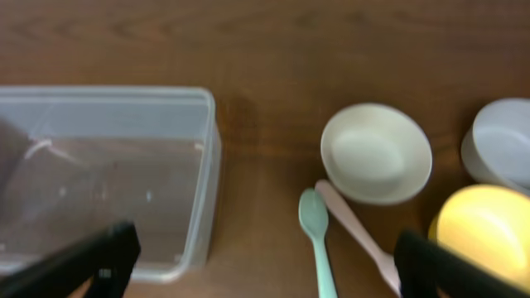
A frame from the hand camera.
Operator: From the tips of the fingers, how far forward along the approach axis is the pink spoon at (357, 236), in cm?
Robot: 16.2 cm
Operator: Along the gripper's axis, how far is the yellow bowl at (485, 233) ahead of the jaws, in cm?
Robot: 15.6 cm
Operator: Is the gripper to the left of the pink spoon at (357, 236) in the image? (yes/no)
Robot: yes
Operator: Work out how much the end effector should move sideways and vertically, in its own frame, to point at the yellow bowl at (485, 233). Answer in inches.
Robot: right 9.6 in, then down 5.3 in
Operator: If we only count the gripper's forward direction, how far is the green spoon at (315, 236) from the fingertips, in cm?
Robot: 16.2 cm
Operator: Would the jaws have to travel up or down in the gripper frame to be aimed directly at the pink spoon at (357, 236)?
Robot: down
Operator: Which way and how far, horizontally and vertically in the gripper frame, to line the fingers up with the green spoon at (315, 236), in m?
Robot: right 0.058 m, then down 0.145 m
